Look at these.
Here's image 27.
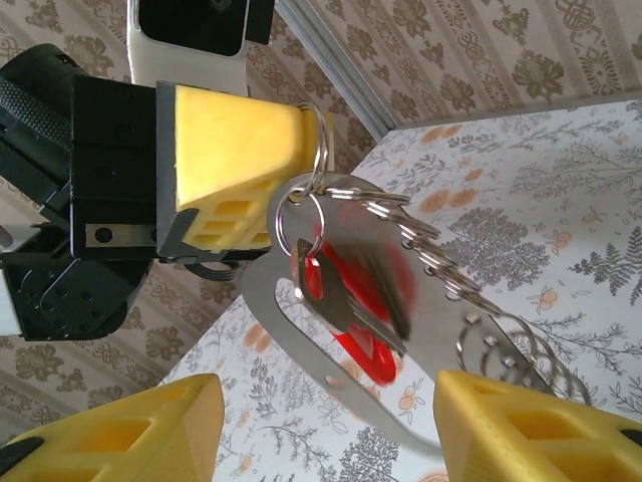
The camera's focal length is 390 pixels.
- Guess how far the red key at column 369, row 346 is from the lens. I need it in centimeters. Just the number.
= 11.0
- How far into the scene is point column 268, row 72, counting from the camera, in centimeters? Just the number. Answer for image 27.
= 71.8
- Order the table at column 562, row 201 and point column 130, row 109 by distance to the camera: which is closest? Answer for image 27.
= point column 130, row 109
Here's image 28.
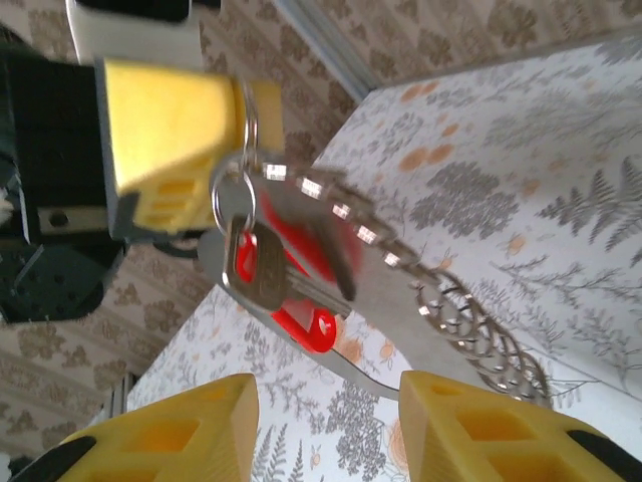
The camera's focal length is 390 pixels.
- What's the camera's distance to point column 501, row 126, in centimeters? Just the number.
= 40.5
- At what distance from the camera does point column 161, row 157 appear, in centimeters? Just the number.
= 9.7
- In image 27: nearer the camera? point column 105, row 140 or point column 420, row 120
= point column 105, row 140
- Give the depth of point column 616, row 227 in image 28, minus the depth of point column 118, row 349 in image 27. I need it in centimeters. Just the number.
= -43.9
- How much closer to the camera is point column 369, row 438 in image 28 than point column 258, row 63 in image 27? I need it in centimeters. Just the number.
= 41.8
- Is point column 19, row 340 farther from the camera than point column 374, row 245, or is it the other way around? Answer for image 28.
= point column 19, row 340
